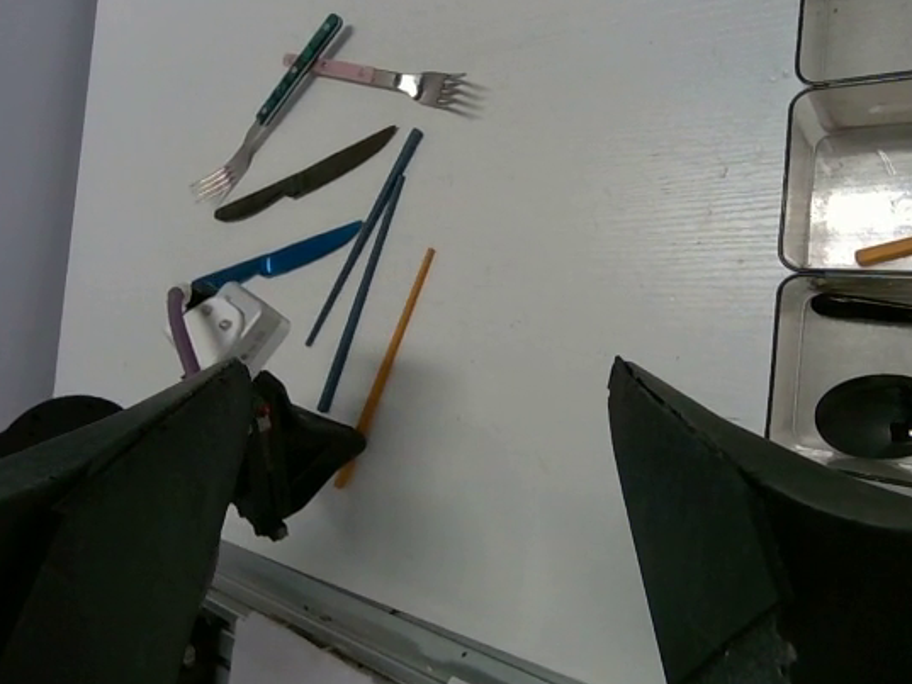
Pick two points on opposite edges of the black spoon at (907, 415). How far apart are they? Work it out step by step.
True span ≈ 3.4 cm
Edge pixels: (907, 377), (907, 457)
Apparent span = 457 − 377 = 80 px
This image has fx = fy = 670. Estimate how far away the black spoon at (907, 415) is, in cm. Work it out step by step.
Depth = focal length × true span ÷ apparent span = 670 × 3.4 ÷ 80 = 28.5 cm
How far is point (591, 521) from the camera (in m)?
0.38
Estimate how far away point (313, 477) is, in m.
0.44
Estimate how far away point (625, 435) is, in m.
0.14
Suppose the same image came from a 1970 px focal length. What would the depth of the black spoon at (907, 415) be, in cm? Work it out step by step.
Depth = focal length × true span ÷ apparent span = 1970 × 3.4 ÷ 80 = 83.7 cm
